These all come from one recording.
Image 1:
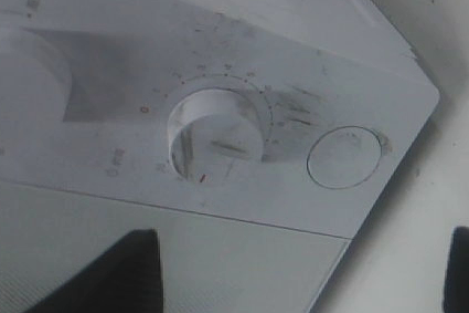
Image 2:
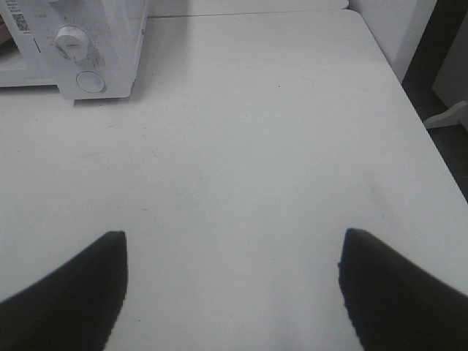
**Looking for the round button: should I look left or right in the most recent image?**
Left.

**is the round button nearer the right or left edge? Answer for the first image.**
Right.

